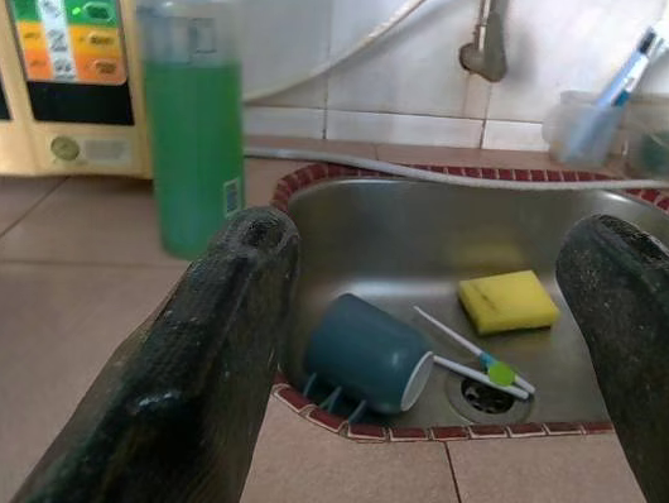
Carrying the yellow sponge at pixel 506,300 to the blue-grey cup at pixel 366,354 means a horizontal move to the left in the frame.
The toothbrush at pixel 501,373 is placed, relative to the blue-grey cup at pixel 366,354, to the right in this shot.
